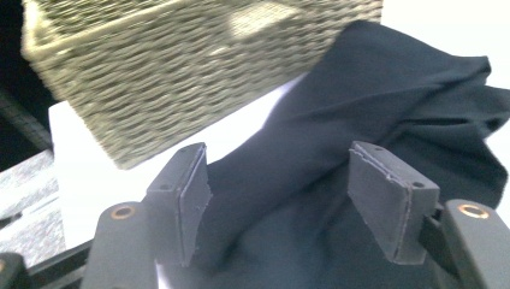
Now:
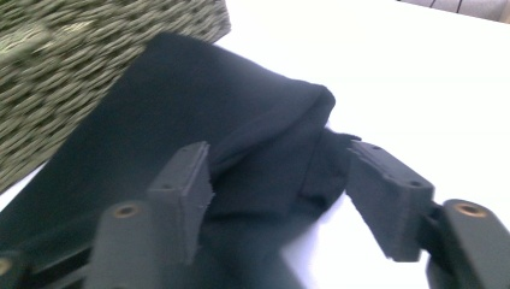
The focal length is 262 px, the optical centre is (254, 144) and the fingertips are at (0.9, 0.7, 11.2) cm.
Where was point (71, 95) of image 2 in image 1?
[292, 53]
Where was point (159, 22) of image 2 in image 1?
[348, 15]
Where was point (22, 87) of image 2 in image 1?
[276, 41]
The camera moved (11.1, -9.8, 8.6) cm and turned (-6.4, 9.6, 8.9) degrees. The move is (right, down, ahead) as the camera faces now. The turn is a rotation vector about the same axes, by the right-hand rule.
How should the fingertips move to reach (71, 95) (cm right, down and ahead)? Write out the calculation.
Match in image 1: (292, 53)
Lens distortion: small
With the camera's turn undone = (292, 53) rotated by (6.4, -9.6, -8.9) degrees = (231, 18)
Disparity in x = 231 - 71 = 160 px
Pixels from centre = 231 - 254 = -23 px
Depth = (focal length × move right - pixels from centre × move ahead) / disparity = (262 × 11.1 - (-23) × 8.6) / 160 = (2908.2 - (-197.8)) / 160 = 3106 / 160 = 19.4 cm
Right of the camera ≈ -13.7 cm
Down from the camera ≈ -3.6 cm
Offset = (right, down, depth) - fingertips = (-13.7, -3.6, 19.4) - (0.9, 0.7, 11.2) = (-14.6, -4.3, 8.2) cm
Is that point where the fingertips would close? no
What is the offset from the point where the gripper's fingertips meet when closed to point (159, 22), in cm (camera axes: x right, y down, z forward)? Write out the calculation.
Match in image 1: (348, 15)
Lens distortion: small
With the camera's turn undone = (348, 15) rotated by (6.4, -9.6, -8.9) degrees = (282, -28)
Disparity in x = 282 - 159 = 123 px
Pixels from centre = 282 - 254 = 28 px
Depth = (focal length × move right - pixels from centre × move ahead) / disparity = (262 × 11.1 - 28 × 8.6) / 123 = (2908.2 - 240.8) / 123 = 2667.4 / 123 = 21.7 cm
Right of the camera = (x - centre x) × depth / focal length = (159 - 254) × 21.7 / 262 = -7.9 cm
Down from the camera = (y - centre y) × depth / focal length = (22 - 144) × 21.7 / 262 = -10.1 cm
Offset = (right, down, depth) - fingertips = (-7.9, -10.1, 21.7) - (0.9, 0.7, 11.2) = (-8.8, -10.8, 10.5) cm
Is that point where the fingertips would close? no
